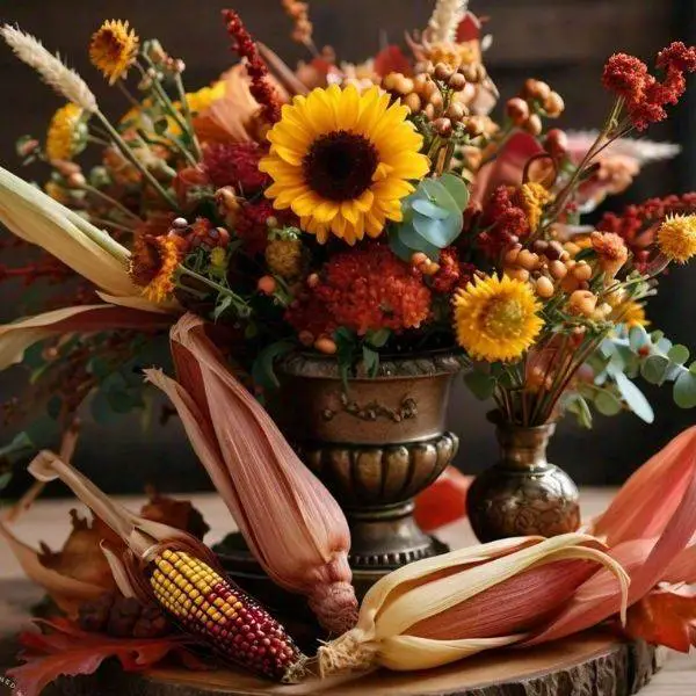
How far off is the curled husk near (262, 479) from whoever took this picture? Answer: 1.33 m
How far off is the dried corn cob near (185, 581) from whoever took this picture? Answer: 1.30 m
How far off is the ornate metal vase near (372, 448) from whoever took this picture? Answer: 1.39 m
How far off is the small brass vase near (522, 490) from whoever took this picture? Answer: 1.42 m
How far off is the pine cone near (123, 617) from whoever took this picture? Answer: 1.32 m
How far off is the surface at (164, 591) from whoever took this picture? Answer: 1.30 m
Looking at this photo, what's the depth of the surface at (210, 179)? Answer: 1.42 m
